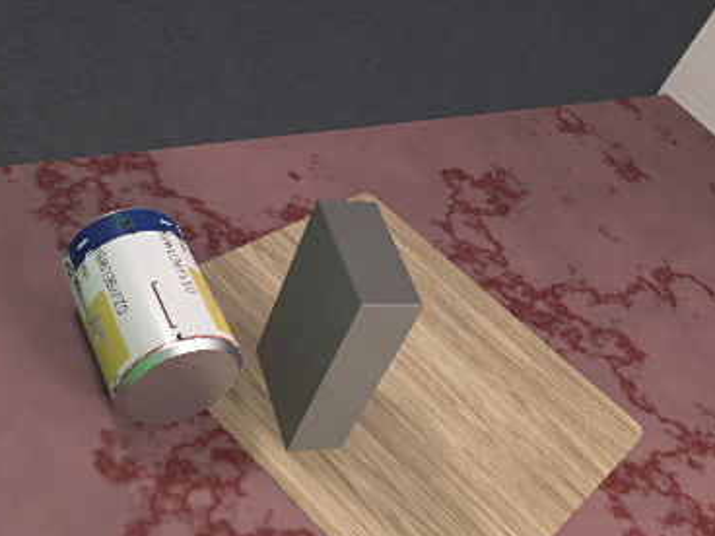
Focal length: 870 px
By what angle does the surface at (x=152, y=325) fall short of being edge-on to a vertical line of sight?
63°
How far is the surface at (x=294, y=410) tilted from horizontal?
90°
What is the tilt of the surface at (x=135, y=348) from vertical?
42°
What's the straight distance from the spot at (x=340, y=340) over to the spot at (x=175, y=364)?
88 millimeters
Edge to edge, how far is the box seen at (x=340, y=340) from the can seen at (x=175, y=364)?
30 millimeters
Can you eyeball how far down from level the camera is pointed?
39°
